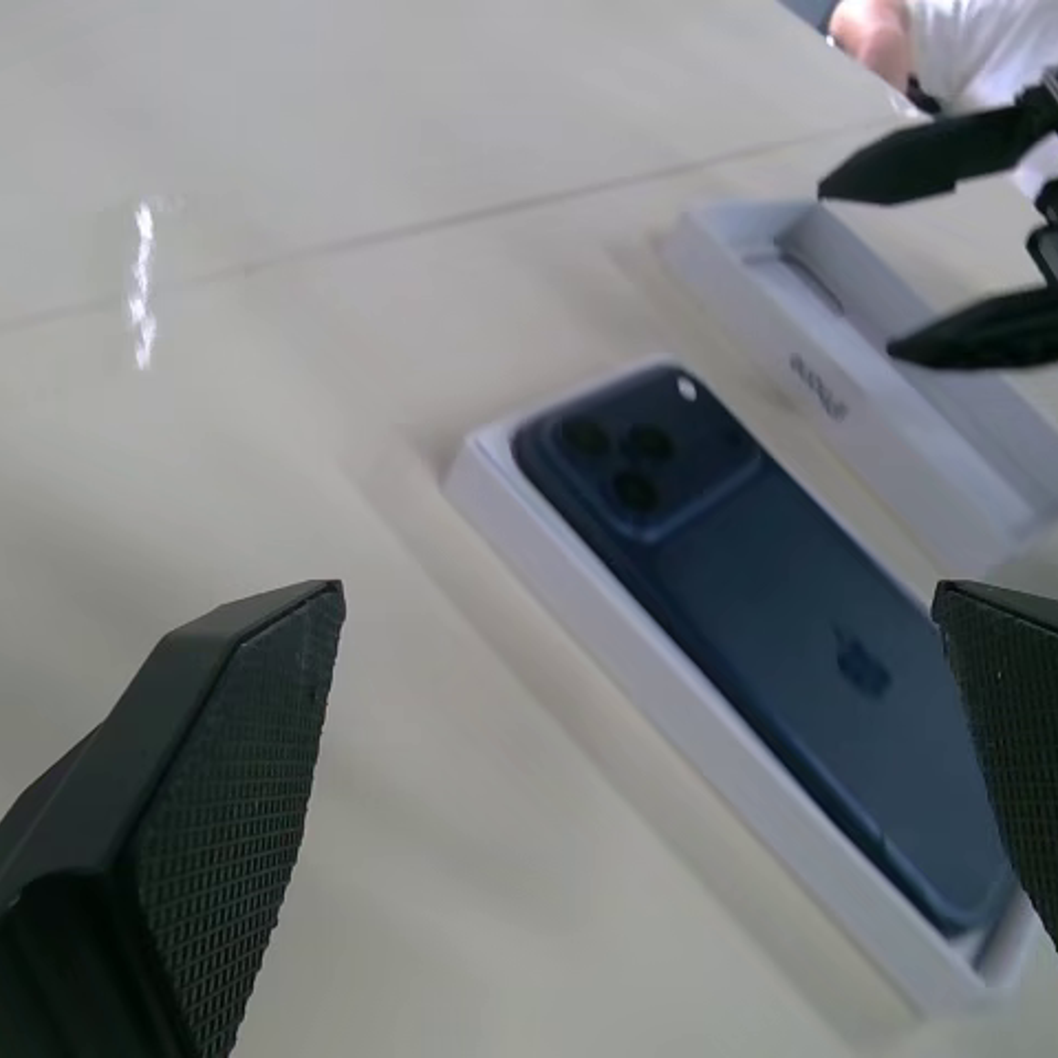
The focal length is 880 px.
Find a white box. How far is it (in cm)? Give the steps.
Pixel: (986, 501)
Endpoints: (731, 204), (1035, 537)
Apparent size = √((1035 − 731)² + (537 − 204)²) = 451 px
True size ≈ 18.1 cm
Depth = focal length × true size / apparent size = 880 × 18.1 / 451 = 35.3 cm
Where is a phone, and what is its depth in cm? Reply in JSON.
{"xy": [814, 644], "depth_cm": 21.9}
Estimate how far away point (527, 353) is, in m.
0.28
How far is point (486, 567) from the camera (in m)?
0.22
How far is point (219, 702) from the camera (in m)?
0.07
